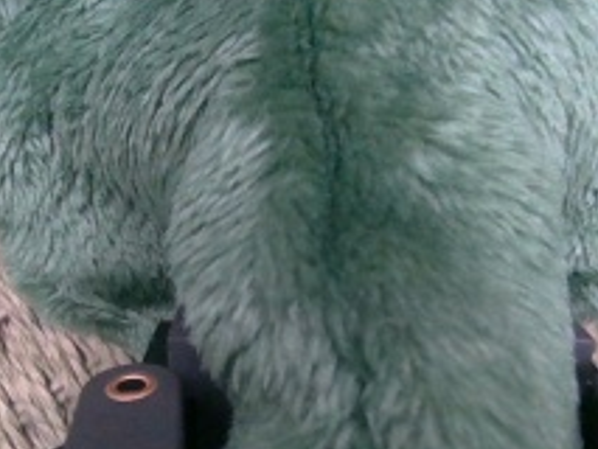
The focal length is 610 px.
distance camera the green plush toy seen at x=363, y=178
Use cm. A rough figure will do. Reply in plain English. It's 7 cm away.
distance camera the surface at x=290, y=63
Use cm. A rough figure will do. Reply in plain English. It's 8 cm away.
distance camera the surface at x=416, y=195
Use cm. A rough figure will do. Reply in plain English. It's 7 cm away.
